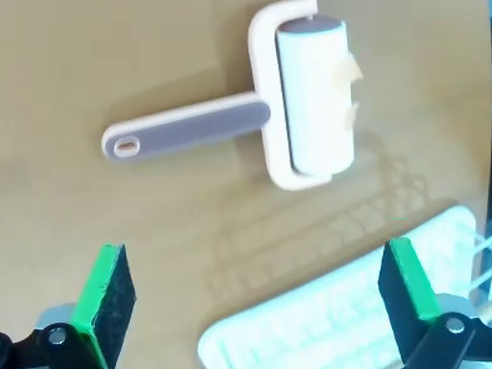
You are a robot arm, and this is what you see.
Lengthwise, the white roll near (316, 60) comes in at around 10.7 cm.
The estimated width of the white roll near (316, 60) is 4.2 cm.
A string stretched from the white roll near (316, 60) to the lint roller near (302, 108) would measure 3.4 cm.
